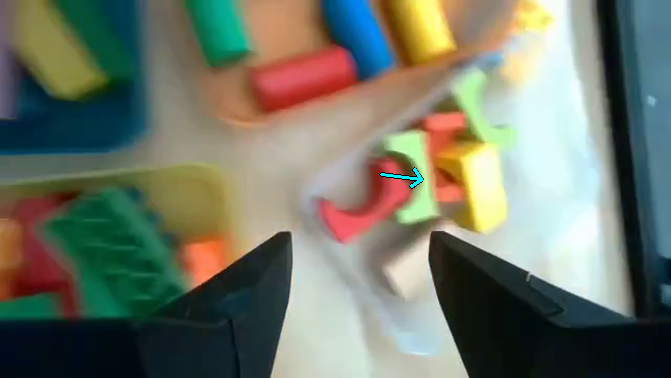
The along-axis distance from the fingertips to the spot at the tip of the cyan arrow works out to 13.3 cm.
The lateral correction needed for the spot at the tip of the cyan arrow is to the right.
